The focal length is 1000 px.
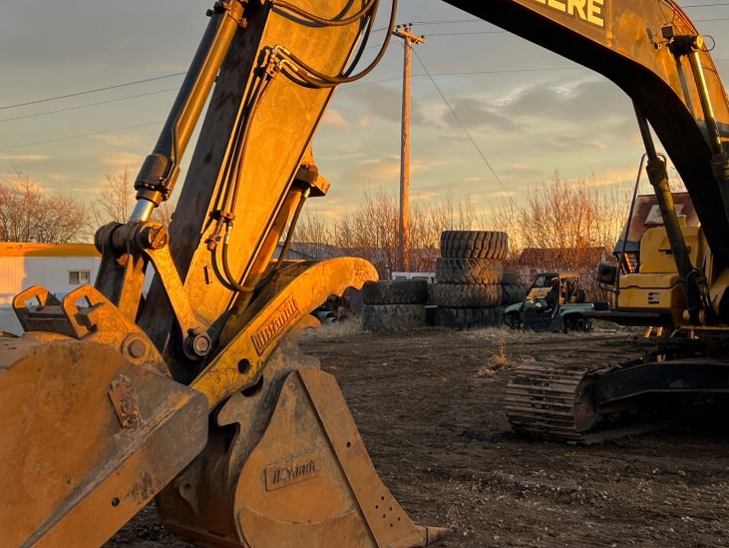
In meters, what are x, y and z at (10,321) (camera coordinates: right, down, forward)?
(-7.49, 1.00, 21.45)

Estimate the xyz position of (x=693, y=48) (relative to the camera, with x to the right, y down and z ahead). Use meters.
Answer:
(2.66, -1.82, 7.94)

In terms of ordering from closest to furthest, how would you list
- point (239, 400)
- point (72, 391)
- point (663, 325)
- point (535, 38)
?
1. point (72, 391)
2. point (239, 400)
3. point (535, 38)
4. point (663, 325)

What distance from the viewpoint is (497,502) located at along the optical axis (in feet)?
21.0

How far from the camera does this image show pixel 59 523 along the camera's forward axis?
3.46 metres

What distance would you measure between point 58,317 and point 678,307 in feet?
20.9

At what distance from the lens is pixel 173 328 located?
4.32 metres

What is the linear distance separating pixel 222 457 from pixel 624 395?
528 cm

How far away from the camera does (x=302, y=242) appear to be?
41.0 metres

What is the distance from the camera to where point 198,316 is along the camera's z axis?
173 inches

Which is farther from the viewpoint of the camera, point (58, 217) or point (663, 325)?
point (58, 217)

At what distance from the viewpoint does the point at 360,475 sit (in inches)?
185

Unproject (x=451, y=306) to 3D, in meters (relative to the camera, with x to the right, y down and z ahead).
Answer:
(2.07, 0.77, 23.75)

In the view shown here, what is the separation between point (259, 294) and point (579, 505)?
2.92 metres

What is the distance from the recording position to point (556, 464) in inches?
304

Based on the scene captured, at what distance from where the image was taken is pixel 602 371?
8.73m

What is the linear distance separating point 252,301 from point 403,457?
383cm

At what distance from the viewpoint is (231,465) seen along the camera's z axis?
421 centimetres

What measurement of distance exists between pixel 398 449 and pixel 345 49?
4279 millimetres

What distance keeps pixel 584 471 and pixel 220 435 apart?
12.9ft

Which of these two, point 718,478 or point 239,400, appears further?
point 718,478

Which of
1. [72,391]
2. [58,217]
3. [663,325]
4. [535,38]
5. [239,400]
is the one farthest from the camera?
[58,217]

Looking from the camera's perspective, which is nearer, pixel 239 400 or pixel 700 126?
pixel 239 400
